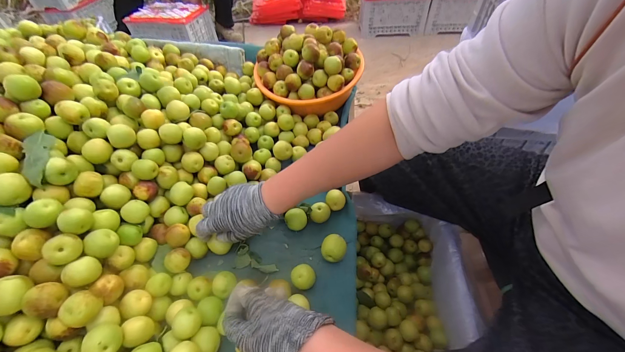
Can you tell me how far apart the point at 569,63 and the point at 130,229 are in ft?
1.75

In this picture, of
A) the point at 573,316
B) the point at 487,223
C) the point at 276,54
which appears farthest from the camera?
the point at 276,54

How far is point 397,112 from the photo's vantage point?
321 mm

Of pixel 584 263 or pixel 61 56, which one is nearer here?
pixel 584 263

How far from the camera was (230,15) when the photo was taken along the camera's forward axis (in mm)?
1850

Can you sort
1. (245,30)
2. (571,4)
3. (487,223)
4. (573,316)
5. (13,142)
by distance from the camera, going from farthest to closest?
(245,30), (487,223), (13,142), (573,316), (571,4)

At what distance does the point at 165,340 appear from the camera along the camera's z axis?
33.9 centimetres

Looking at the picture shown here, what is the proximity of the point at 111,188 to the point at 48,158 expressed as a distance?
79 mm

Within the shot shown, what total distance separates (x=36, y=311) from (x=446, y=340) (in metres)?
0.65

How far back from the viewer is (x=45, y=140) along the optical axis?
15.05 inches

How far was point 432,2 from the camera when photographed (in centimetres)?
166.9

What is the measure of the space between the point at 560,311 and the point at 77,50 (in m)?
0.90

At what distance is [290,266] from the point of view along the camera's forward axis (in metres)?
0.43

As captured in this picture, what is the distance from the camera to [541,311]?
35.3cm

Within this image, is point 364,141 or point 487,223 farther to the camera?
point 487,223

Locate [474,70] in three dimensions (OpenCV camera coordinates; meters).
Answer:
(0.152, -0.099, 0.247)

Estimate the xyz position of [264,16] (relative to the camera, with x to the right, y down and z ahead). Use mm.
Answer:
(-392, -1293, 2127)

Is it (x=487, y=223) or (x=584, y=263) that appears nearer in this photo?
(x=584, y=263)

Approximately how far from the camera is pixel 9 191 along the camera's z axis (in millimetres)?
327

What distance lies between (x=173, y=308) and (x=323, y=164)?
28.9cm

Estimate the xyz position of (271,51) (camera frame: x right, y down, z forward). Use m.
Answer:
(-0.095, -0.292, 0.616)

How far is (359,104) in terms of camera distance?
4.328ft

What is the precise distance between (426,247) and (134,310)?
0.60 meters
